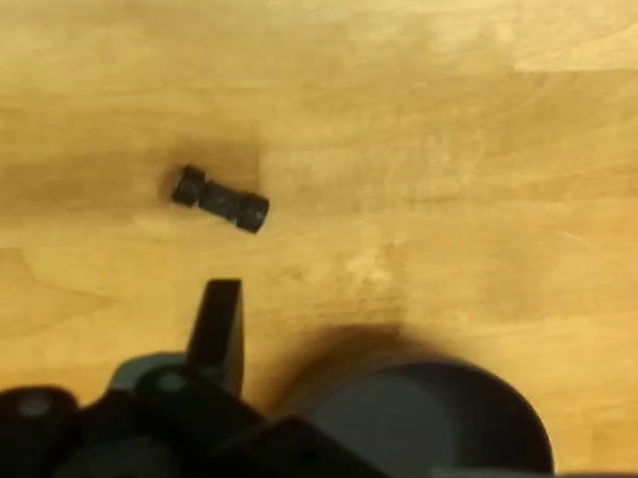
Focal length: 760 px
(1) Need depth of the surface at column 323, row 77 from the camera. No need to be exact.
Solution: approx. 42 centimeters
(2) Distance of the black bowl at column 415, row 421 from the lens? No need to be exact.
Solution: approx. 47 centimeters
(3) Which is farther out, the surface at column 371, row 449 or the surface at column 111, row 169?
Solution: the surface at column 371, row 449
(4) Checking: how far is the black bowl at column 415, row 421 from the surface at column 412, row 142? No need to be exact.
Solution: approx. 17 centimeters
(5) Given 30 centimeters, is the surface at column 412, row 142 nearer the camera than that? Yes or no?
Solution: no
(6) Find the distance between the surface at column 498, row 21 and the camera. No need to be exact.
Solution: approx. 43 centimeters
